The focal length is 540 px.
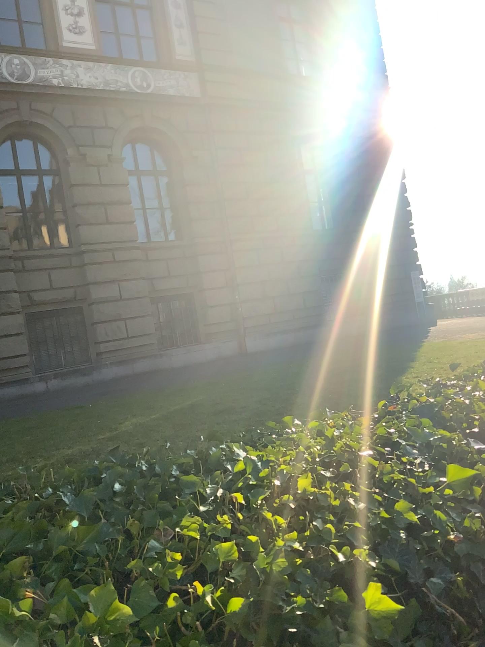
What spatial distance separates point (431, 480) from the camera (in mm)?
1101

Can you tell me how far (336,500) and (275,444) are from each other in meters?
0.29

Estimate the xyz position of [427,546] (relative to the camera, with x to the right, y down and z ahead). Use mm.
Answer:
(322, 399, 933)

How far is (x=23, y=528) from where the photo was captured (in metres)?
0.94

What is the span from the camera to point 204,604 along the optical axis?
77cm

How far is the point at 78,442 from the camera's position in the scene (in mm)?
4734

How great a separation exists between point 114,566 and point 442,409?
1071mm

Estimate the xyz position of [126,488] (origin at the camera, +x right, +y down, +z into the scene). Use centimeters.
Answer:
(-22, 33, 104)

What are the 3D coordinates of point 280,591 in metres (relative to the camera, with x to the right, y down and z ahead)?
(0.06, 0.42, 0.81)

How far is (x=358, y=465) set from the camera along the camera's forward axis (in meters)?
1.17

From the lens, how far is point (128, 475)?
1.10 m

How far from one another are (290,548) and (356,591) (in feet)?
0.39

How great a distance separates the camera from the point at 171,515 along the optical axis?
3.13ft

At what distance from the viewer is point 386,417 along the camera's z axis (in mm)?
1544

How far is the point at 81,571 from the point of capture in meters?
0.83

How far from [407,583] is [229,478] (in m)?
0.39
